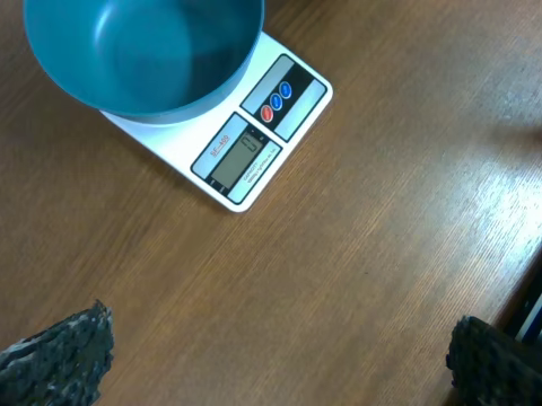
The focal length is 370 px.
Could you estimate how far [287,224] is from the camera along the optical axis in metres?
0.344

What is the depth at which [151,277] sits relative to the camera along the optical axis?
33.6 centimetres

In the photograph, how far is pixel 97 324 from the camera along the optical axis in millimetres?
90

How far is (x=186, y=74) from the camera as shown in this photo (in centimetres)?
32.5

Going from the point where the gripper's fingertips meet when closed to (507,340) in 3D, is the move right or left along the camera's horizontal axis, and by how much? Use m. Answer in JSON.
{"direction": "right", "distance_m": 0.048}

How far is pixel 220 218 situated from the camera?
344mm

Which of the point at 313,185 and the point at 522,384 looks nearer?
the point at 522,384

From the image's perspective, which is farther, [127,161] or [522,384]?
[127,161]

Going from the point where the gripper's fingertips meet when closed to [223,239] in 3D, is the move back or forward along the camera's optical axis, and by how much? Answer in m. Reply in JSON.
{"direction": "forward", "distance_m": 0.246}

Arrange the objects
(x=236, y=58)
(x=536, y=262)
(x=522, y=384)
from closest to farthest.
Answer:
(x=522, y=384), (x=236, y=58), (x=536, y=262)

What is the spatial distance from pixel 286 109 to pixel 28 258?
270mm

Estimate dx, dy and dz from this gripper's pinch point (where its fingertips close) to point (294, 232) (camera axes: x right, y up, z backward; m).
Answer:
(0.019, 0.006, -0.248)

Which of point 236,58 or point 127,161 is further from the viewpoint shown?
point 127,161

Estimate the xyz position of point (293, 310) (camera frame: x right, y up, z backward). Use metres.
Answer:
(0.020, -0.098, -0.333)

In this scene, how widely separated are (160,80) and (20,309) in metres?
0.238

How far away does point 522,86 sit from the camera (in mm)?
365

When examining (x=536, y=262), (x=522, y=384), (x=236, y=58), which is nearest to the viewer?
(x=522, y=384)

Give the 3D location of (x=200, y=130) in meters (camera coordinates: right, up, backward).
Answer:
(-0.063, 0.065, -0.333)

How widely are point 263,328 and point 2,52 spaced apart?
0.367m

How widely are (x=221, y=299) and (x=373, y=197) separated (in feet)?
0.558

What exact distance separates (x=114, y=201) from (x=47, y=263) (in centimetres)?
8.0

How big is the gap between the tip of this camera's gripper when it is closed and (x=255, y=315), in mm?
247

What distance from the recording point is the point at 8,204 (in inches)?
13.62

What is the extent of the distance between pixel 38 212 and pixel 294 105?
0.256m

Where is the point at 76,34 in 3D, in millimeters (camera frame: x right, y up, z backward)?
(-156, 136, -299)

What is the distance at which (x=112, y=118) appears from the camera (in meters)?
0.332

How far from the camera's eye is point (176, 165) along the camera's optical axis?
32.9cm
